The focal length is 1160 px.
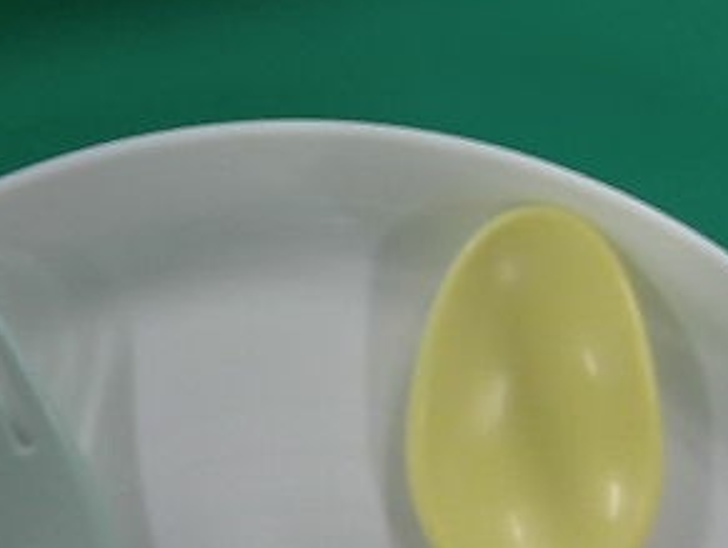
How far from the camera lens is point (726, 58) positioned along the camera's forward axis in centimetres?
16.7

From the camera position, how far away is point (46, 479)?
0.152 metres

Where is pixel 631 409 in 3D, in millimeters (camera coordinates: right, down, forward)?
(35, 18, 149)

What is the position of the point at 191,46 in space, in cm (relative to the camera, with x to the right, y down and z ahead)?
(-2.5, -3.3, 17.0)

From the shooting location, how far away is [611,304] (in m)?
0.149

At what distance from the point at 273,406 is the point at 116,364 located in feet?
0.071

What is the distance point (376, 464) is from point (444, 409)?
1.4cm

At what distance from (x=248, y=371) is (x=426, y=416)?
0.025 m

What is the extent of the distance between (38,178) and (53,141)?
2.7 cm

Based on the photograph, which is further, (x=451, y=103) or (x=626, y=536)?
(x=451, y=103)

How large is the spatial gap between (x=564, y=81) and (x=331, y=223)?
0.041 metres

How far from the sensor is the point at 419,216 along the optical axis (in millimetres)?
155

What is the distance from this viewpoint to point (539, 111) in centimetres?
16.8

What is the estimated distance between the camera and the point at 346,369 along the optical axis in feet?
0.524

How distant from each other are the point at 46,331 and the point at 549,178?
0.069 m

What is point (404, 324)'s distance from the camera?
16.0 centimetres

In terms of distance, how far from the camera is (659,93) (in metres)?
0.167

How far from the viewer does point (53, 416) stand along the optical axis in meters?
0.153

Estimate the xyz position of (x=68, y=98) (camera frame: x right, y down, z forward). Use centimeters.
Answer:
(-4.2, -2.5, 17.0)

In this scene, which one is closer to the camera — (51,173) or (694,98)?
(51,173)
